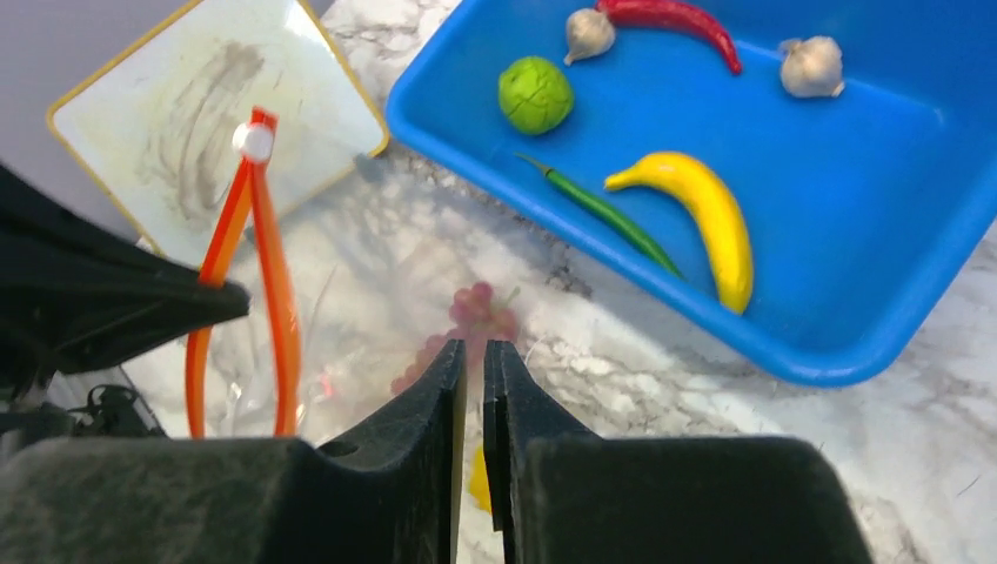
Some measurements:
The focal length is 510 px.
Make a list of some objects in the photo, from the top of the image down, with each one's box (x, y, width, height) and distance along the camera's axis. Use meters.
1. blue plastic bin: [387, 0, 610, 387]; 0.389 m
2. white cutting board: [48, 0, 340, 266]; 0.523 m
3. garlic bulb: [564, 8, 52, 57]; 0.482 m
4. garlic bulb: [779, 36, 65, 62]; 0.401 m
5. green round vegetable: [498, 56, 76, 79]; 0.451 m
6. yellow object: [604, 152, 150, 163]; 0.387 m
7. green chili pepper: [515, 153, 169, 127]; 0.430 m
8. red grape bunch: [392, 281, 128, 114]; 0.468 m

